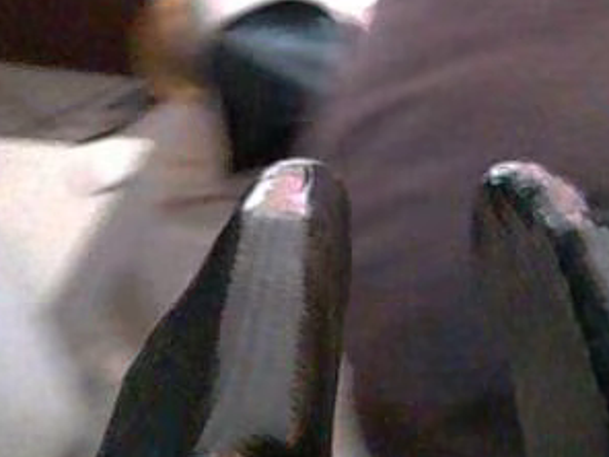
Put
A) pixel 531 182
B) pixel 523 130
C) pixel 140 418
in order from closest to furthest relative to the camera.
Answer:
pixel 140 418, pixel 531 182, pixel 523 130

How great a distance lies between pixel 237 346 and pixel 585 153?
0.492 ft

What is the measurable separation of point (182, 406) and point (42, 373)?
40.2cm

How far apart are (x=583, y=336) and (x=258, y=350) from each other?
0.026m

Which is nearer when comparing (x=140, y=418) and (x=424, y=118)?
(x=140, y=418)

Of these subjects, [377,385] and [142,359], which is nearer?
[142,359]

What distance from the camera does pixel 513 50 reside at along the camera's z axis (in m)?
0.220

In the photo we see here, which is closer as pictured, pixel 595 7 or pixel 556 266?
pixel 556 266

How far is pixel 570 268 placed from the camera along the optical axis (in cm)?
7.3

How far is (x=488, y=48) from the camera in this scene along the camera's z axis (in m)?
0.224

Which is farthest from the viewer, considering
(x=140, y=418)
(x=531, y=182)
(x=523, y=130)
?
(x=523, y=130)

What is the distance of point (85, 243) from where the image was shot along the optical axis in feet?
1.783

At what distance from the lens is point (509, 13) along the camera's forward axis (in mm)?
229

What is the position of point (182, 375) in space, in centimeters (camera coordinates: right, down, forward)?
(-0.9, 1.1, 6.7)

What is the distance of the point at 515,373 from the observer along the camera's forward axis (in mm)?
97

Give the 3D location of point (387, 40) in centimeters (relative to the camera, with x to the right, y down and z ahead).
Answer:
(2.5, -5.8, 25.0)

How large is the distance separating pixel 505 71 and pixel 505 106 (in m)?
0.012

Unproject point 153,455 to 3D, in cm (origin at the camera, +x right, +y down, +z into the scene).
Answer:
(-1.1, 1.6, 6.3)

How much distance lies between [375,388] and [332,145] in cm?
7.1

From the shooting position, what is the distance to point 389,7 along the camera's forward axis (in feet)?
0.863

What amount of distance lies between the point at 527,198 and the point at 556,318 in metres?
0.015

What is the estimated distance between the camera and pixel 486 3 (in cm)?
23.6

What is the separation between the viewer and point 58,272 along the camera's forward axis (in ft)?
1.727
